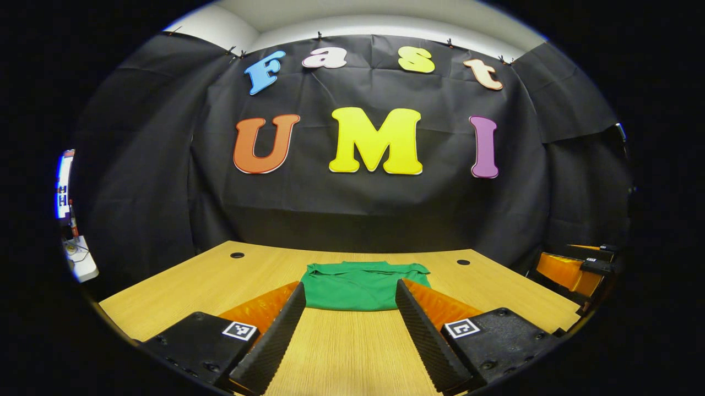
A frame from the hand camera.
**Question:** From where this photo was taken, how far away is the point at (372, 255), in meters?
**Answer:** 0.655

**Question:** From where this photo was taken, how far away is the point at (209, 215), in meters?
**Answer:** 0.622

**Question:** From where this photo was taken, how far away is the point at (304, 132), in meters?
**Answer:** 0.643

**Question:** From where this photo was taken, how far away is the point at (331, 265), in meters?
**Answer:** 0.530

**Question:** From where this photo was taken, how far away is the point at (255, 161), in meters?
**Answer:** 0.637

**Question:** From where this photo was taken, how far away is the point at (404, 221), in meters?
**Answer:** 0.669

